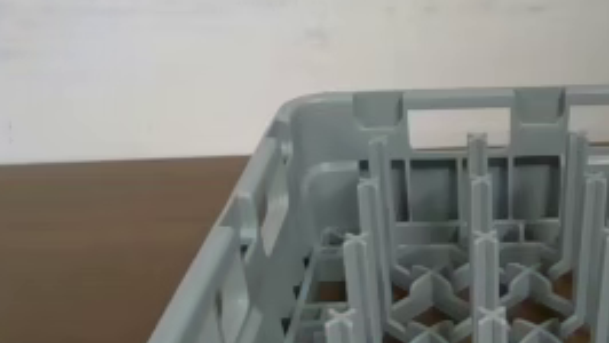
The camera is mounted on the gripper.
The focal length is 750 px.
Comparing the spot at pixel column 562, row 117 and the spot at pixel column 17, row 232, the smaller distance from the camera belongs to the spot at pixel column 562, row 117.
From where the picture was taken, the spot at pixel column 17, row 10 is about 63cm away.
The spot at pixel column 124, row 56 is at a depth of 63cm.
